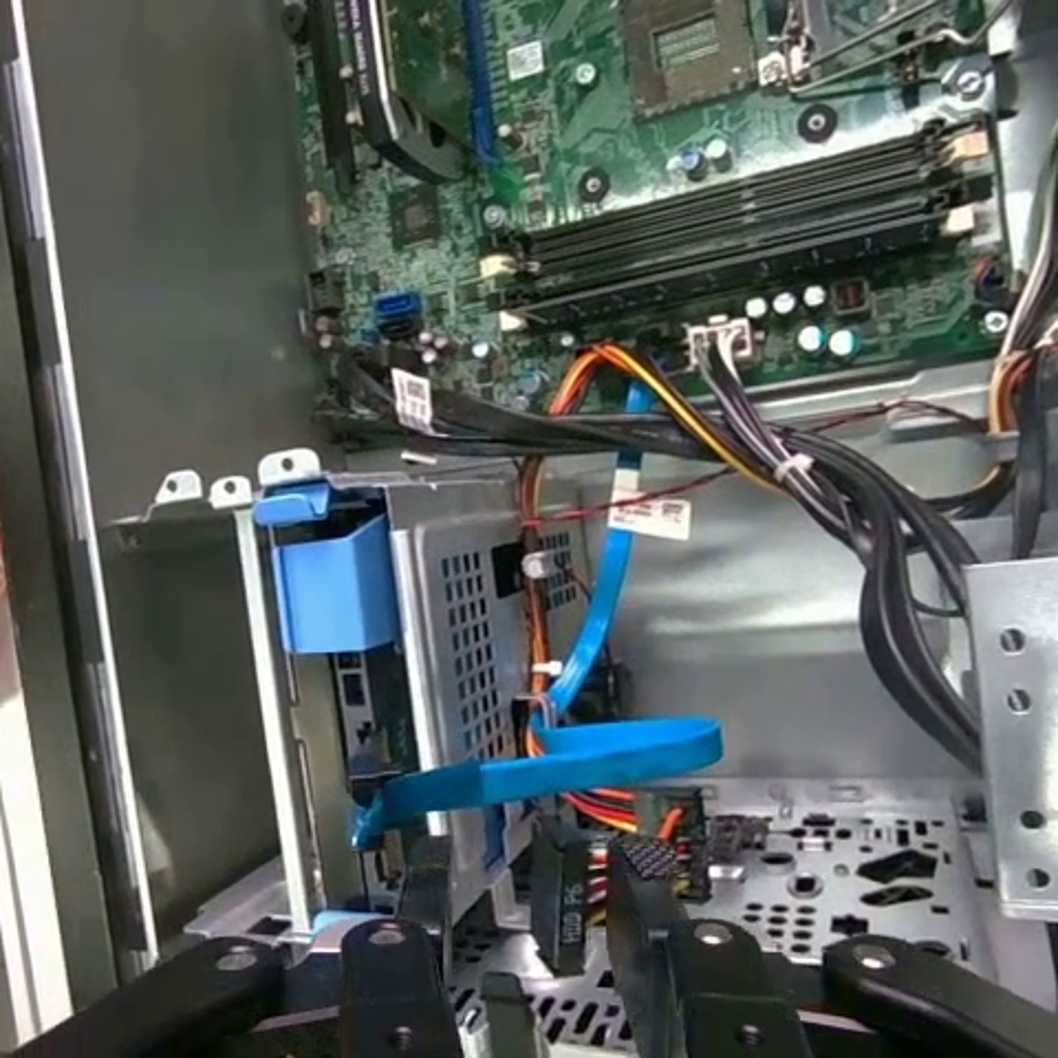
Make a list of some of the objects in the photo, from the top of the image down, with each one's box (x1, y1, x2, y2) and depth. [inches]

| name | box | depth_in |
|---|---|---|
| green motherboard | [298, 0, 1005, 408] | 10.8 |
| black ram module | [489, 123, 992, 331] | 10.5 |
| black cable bundle | [1012, 357, 1049, 560] | 8.2 |
| silver metal bracket | [258, 447, 324, 487] | 8.1 |
| metal hard drive cage | [209, 450, 589, 932] | 9.1 |
| silver metal bracket | [154, 469, 205, 507] | 8.6 |
| silver metal bracket | [209, 476, 253, 509] | 8.4 |
| blue plastic drive caddy | [253, 481, 399, 655] | 8.0 |

